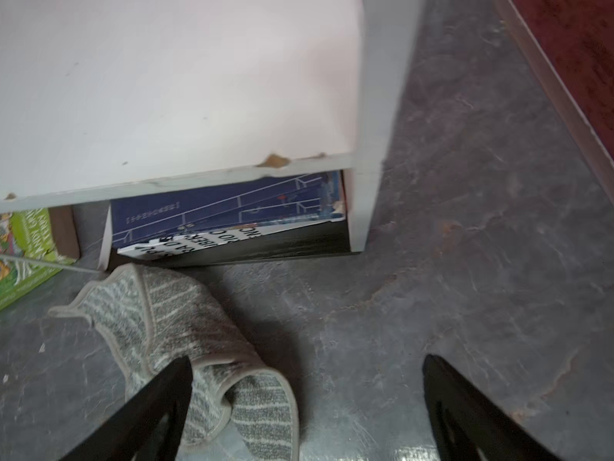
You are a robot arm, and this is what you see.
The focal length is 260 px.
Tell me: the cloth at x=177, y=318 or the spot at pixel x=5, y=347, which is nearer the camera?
the cloth at x=177, y=318
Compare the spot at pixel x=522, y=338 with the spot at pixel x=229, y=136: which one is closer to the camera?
the spot at pixel x=229, y=136
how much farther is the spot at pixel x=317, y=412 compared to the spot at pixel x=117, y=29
roughly 8.9 cm
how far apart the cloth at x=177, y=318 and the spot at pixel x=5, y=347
roughly 24.9 cm
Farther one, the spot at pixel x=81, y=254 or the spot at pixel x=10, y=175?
the spot at pixel x=81, y=254
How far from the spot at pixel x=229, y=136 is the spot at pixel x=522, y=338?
roughly 27.4 cm
